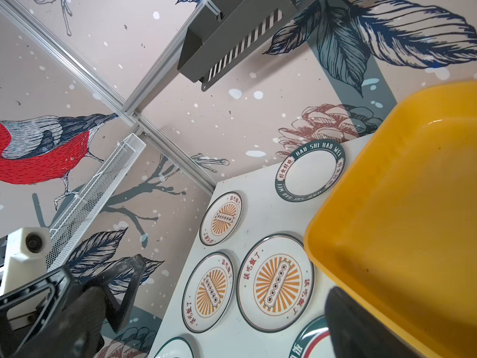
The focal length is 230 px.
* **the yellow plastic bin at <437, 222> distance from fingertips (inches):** 15
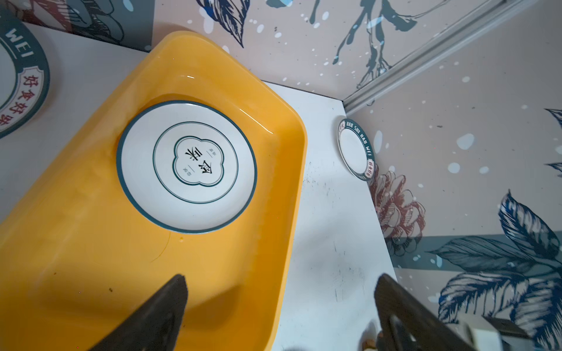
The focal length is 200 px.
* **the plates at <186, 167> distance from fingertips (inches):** 9
